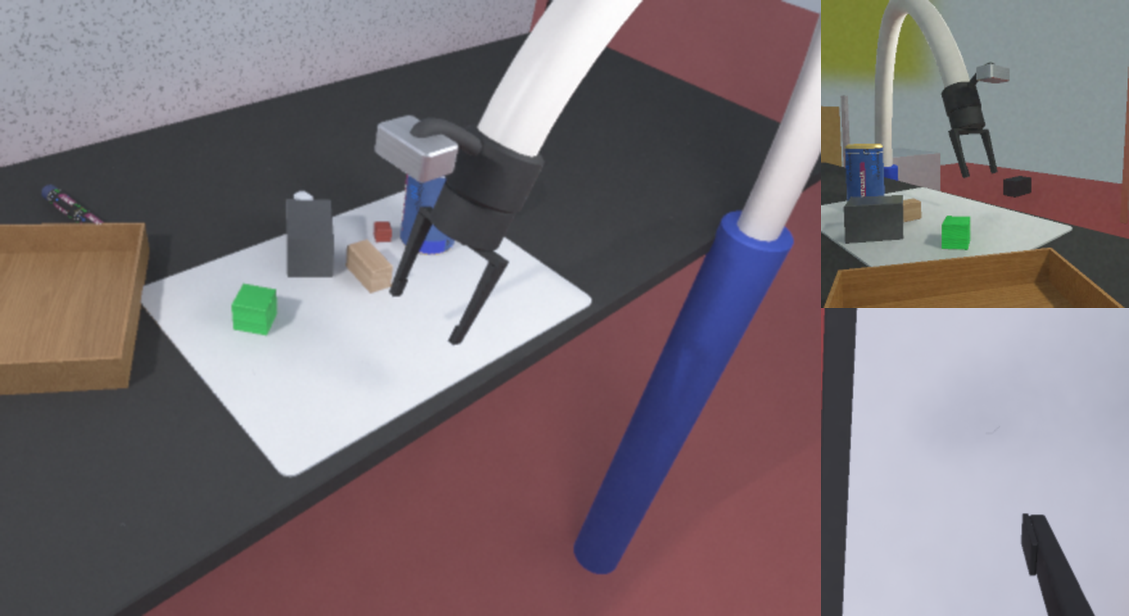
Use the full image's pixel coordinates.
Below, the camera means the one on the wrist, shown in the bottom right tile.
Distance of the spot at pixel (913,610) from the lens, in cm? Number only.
23.4

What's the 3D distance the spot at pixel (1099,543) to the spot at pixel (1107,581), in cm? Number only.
1.9

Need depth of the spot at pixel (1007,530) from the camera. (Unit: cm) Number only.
23.6

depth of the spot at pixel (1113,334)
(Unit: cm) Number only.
23.6

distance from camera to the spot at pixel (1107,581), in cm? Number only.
24.2

